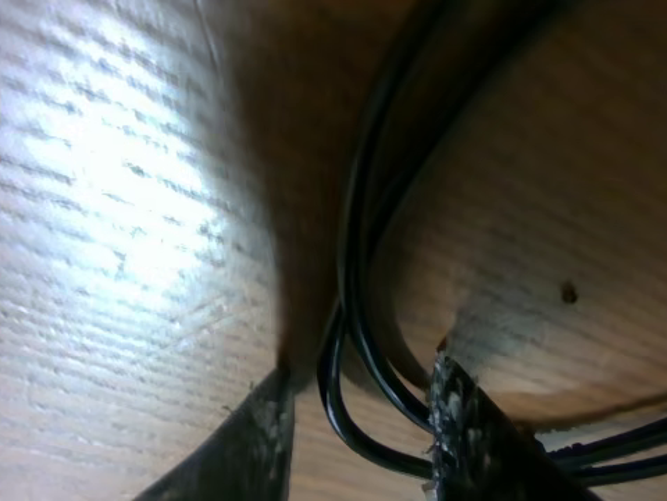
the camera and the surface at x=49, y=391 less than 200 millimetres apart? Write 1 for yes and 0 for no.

1

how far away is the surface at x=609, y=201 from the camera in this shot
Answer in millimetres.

74

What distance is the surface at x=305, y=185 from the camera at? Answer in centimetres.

6.9

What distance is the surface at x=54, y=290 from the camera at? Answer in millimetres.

80

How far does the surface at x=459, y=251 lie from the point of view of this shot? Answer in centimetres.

7.9

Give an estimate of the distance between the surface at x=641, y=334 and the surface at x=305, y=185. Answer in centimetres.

8.2

